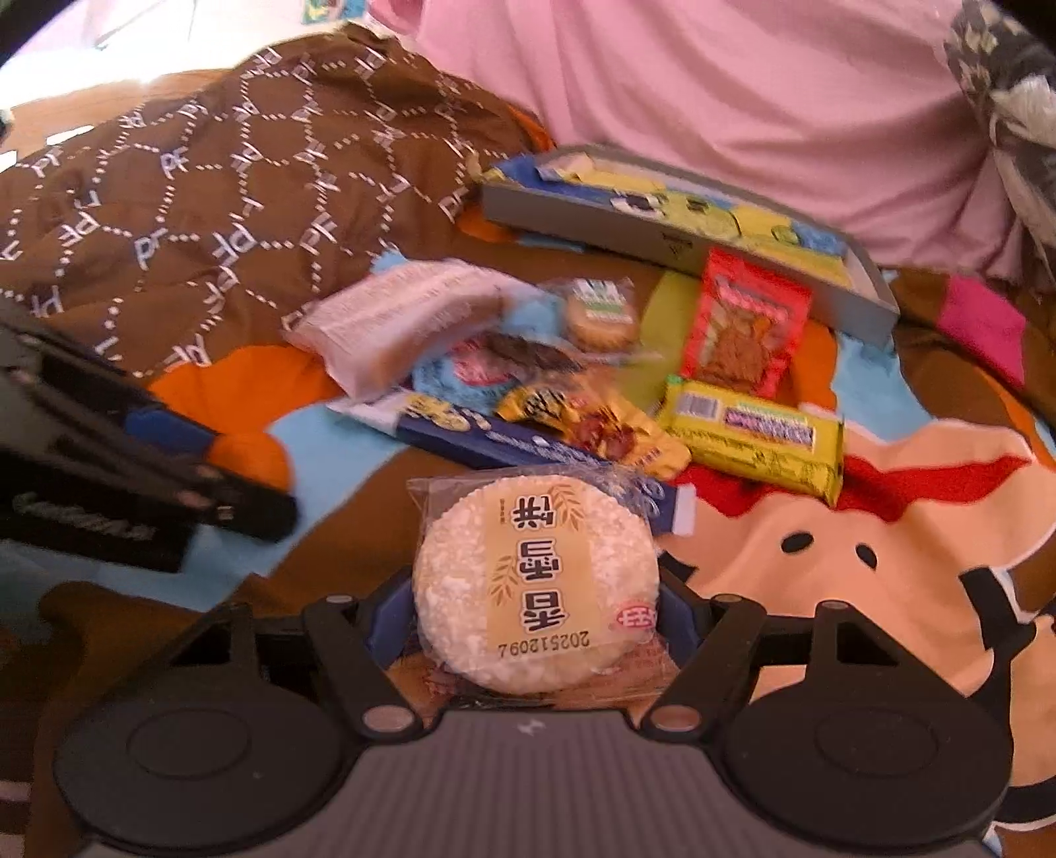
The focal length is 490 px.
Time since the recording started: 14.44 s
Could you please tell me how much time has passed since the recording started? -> 14.44 s have passed since the recording started.
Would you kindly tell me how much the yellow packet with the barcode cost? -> Sorry, the photo can't tell me its price.
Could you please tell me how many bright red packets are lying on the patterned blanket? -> There is one bright red packet on the blanket.
I want to know how far the wrapped rice cracker located at (x=536, y=588) is from the camera. (Unit: metres) -> 0.116
Could you tell me whether the wrapped rice cracker located at (x=536, y=588) would fit into a gap 0.1 meters wide? Answer yes or no. -> Yes.
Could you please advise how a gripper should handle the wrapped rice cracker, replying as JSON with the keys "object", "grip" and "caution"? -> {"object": "wrapped rice cracker", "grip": "hold it gently by opposite edges with light, even force", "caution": "it may crumble if squeezed, so move it slowly and avoid tearing the wrapper"}
